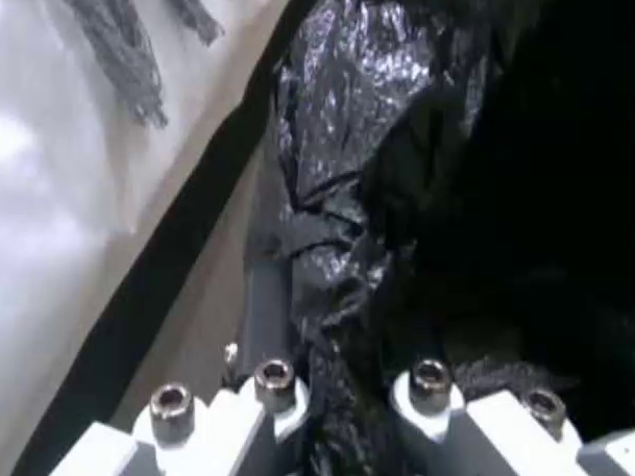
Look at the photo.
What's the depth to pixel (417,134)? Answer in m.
0.115 meters

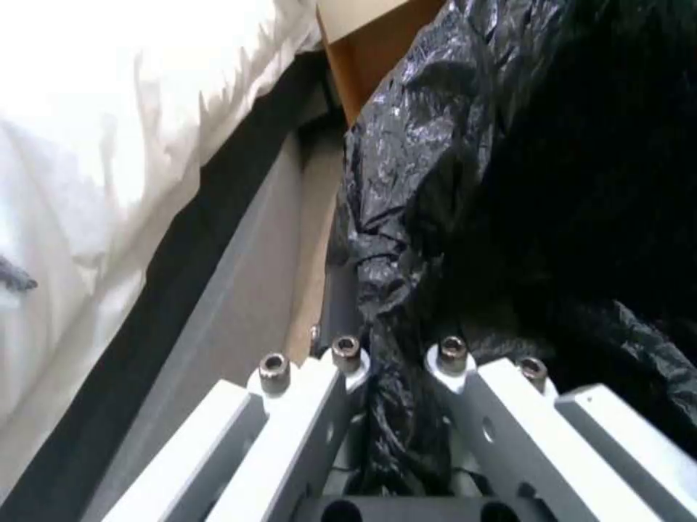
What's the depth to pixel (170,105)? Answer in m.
0.446 meters

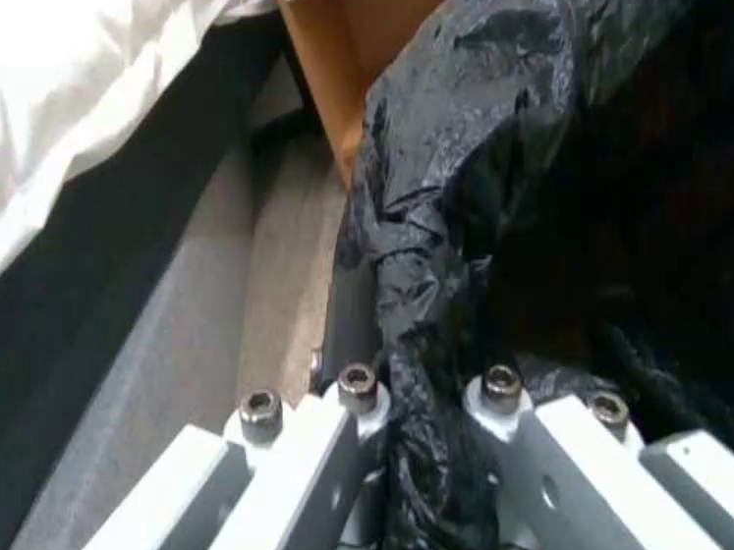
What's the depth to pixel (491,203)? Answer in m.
0.123 meters

